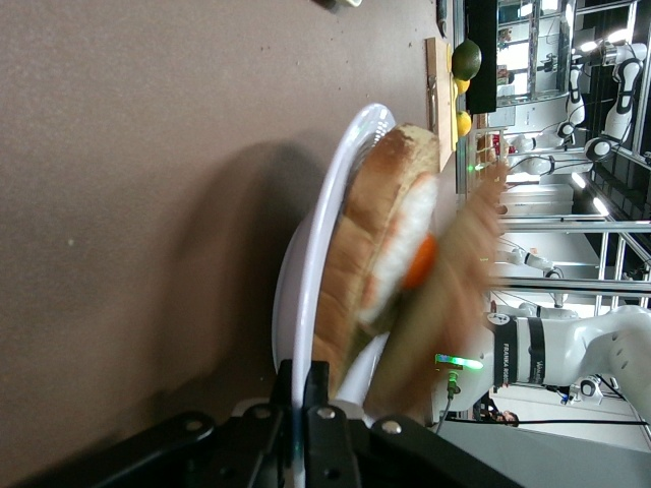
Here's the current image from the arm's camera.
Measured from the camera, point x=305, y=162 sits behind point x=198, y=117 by 0.09 meters.
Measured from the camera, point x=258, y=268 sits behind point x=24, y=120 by 0.09 meters.
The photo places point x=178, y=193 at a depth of 0.14 meters.
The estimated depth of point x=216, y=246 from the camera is 0.16 meters.
